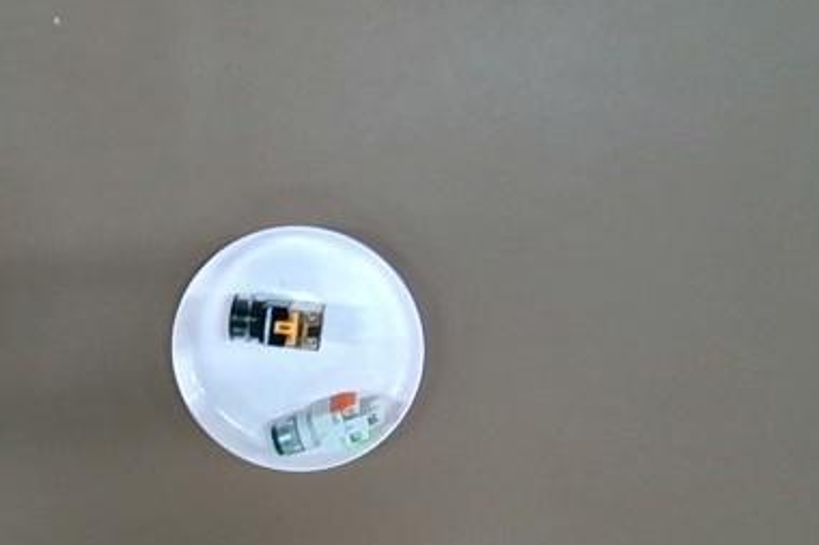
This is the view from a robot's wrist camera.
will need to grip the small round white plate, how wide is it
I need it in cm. 18.5 cm
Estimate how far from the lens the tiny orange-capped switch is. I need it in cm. 58.9 cm
